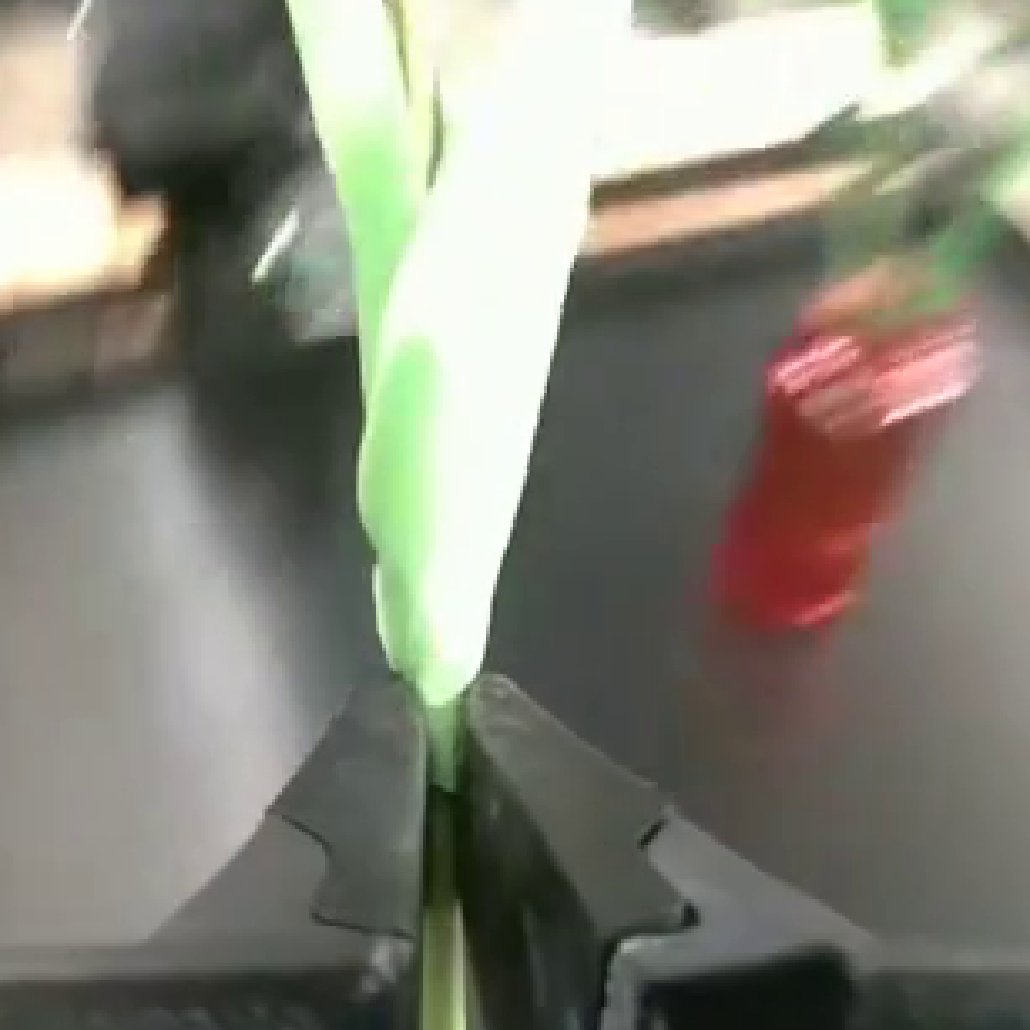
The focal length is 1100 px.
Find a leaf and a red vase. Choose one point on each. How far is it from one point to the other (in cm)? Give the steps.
Leaf: pixel (451, 273), depth ≈ 10.0 cm
Red vase: pixel (867, 370), depth ≈ 31.7 cm
Offset across the image ≈ 14.2 cm
Depth offset = 31.7 - 10.0 = 21.7 cm
Distance = √(offset across the image² + depth offset²) = √(14.2² + 21.7²) = 25.9 cm
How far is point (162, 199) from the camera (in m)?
0.43
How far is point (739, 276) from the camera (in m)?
0.51
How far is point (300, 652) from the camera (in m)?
0.41
